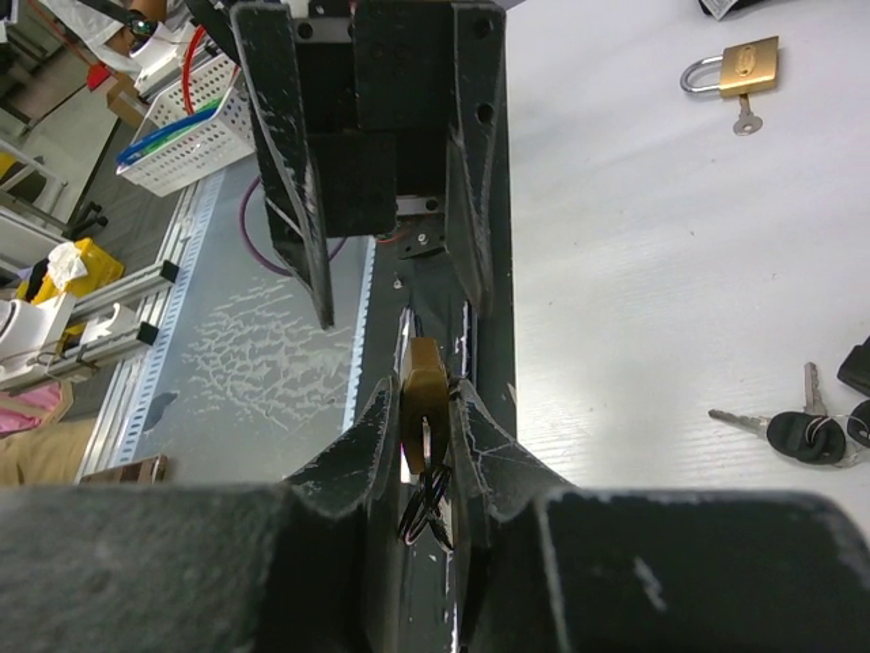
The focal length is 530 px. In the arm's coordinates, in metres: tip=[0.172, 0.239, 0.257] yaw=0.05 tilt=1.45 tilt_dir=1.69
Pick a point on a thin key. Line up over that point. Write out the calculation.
Thin key: at (748, 123)
Going straight down, the gripper lands at: (428, 388)
Error right in the picture ≈ 0.153 m
Error up in the picture ≈ 0.291 m
Picture right, in the arm's axes = (cos(yaw), sin(yaw)) = (cos(0.05), sin(0.05)) = (0.999, 0.050)
Picture up, in the arm's axes = (-sin(yaw), cos(yaw)) = (-0.050, 0.999)
Move = error right · picture right + error up · picture up = 0.153 · (0.999, 0.050) + 0.291 · (-0.050, 0.999) = (0.138, 0.298) m
Goal = tip + move = (0.172, 0.239) + (0.138, 0.298) = (0.310, 0.537) m
Distance to move = √(0.138² + 0.298²) = 0.328 m
Lined up to begin with (within 0.02 m)? 0.328 ≥ 0.02, so no
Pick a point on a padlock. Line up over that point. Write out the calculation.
Padlock: at (751, 64)
Going straight down, the gripper lands at: (428, 388)
Error right in the picture ≈ 0.168 m
Error up in the picture ≈ 0.335 m
Picture right, in the arm's axes = (cos(yaw), sin(yaw)) = (cos(0.05), sin(0.05)) = (0.999, 0.050)
Picture up, in the arm's axes = (-sin(yaw), cos(yaw)) = (-0.050, 0.999)
Move = error right · picture right + error up · picture up = 0.168 · (0.999, 0.050) + 0.335 · (-0.050, 0.999) = (0.151, 0.343) m
Goal = tip + move = (0.172, 0.239) + (0.151, 0.343) = (0.323, 0.582) m
Distance to move = √(0.151² + 0.343²) = 0.375 m
Lined up to begin with (within 0.02 m)? 0.375 ≥ 0.02, so no
